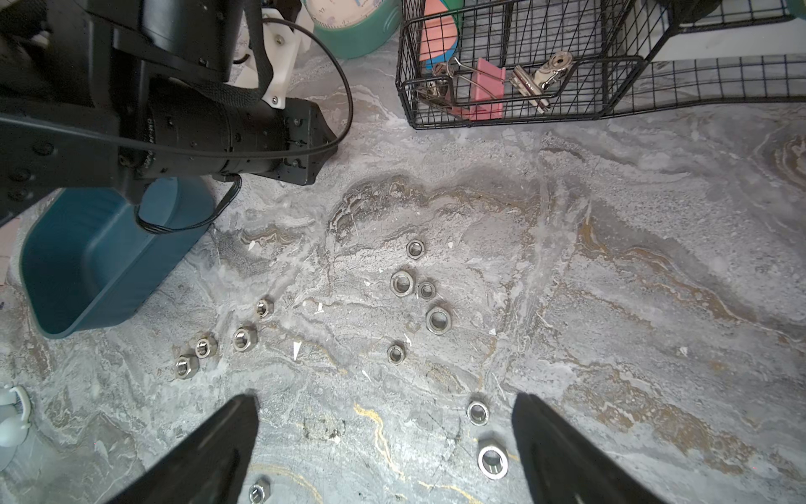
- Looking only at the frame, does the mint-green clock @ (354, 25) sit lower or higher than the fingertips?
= higher
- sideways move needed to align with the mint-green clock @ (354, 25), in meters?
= 0.040 to the left
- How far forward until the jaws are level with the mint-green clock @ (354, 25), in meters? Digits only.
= 0.330
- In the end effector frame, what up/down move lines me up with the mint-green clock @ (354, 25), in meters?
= 0.157 up
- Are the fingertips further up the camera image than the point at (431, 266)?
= no
